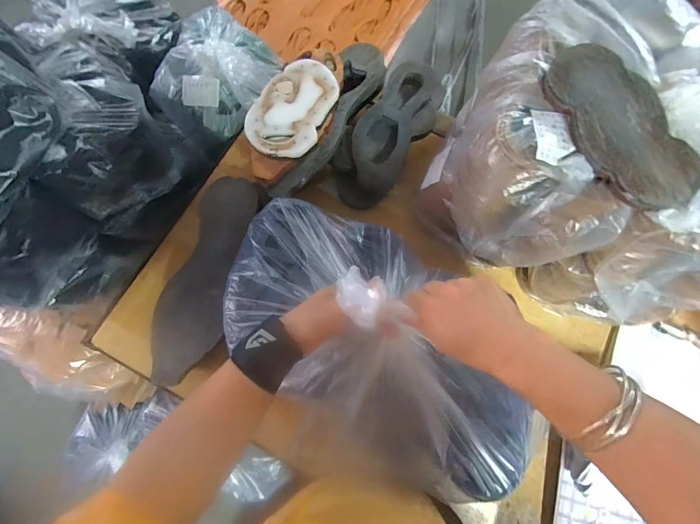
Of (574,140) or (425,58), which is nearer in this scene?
(574,140)

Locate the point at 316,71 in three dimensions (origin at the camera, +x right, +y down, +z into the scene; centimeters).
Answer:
(-4.8, -27.5, 48.6)

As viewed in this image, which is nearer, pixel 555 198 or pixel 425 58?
pixel 555 198

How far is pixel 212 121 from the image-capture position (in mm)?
633

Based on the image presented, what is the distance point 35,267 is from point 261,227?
31.1cm

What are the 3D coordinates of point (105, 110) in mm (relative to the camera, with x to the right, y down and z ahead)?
(-343, -212, 473)

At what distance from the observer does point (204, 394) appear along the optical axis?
30.0 cm

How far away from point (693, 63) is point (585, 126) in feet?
0.528

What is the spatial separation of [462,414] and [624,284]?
0.272 m

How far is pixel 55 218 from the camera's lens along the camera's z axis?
43.7cm

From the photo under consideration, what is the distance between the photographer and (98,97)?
470 mm

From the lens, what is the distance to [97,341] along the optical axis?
525mm

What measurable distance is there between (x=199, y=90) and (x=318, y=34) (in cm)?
76.9

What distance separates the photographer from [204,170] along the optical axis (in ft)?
2.134

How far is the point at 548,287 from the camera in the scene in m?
0.503

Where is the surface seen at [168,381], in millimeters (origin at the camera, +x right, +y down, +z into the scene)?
(-249, 164, 461)

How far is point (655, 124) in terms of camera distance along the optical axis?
337 millimetres

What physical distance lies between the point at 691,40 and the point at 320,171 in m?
0.500

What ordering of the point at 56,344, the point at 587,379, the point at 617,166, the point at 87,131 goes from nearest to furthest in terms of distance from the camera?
the point at 587,379
the point at 617,166
the point at 87,131
the point at 56,344

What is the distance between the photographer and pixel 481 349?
268 millimetres

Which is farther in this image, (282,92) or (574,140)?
(282,92)

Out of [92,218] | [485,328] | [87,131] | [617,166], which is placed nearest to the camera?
[485,328]

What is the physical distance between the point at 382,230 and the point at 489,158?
15.2cm
